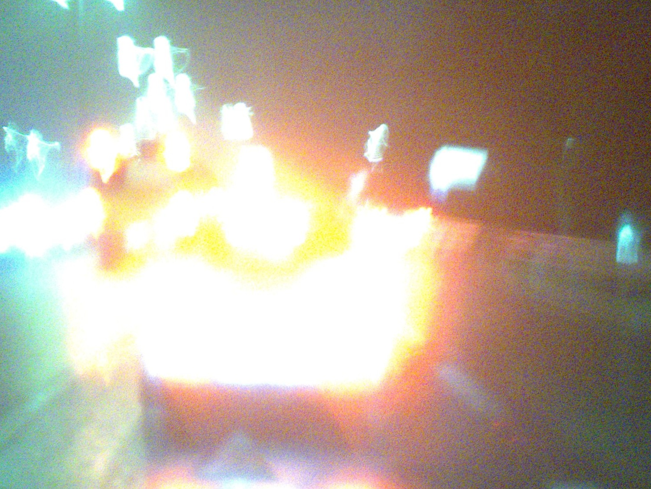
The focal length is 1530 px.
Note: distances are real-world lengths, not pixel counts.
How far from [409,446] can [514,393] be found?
2.96 meters

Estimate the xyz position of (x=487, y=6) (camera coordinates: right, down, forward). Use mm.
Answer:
(3435, -5010, 32492)

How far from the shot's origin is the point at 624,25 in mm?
32817

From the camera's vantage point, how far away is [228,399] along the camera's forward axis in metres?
9.73

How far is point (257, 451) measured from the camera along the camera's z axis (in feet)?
30.9

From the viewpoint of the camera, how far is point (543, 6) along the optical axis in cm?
3290

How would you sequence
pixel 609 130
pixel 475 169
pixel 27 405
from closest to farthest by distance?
pixel 27 405 → pixel 609 130 → pixel 475 169

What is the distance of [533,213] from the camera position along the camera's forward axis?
54.4m

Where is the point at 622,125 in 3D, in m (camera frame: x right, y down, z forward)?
(6.72, -2.66, 34.68)

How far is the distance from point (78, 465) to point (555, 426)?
11.6 feet

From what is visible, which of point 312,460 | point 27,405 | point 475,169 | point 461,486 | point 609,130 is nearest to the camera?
point 461,486

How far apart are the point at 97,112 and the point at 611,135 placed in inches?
1070

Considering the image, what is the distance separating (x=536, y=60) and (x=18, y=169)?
29.1 metres

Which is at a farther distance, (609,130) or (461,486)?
(609,130)

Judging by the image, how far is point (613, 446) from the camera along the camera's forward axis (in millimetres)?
9976

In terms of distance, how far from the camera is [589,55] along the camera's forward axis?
33191mm

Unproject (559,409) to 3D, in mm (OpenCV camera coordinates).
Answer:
(1780, 1245, 11658)

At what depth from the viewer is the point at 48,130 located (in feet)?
187

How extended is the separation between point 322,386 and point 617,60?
2557cm

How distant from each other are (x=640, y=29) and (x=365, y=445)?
25166mm

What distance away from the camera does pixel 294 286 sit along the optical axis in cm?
978

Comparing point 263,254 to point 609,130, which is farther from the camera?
point 609,130

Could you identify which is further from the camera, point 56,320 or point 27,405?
point 56,320
